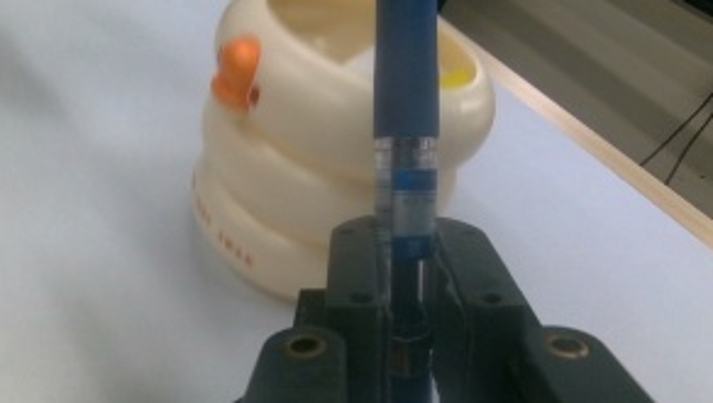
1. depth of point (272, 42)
15.9 centimeters
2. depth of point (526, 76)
156.2 centimeters
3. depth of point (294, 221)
18.0 centimeters
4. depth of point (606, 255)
31.3 centimeters
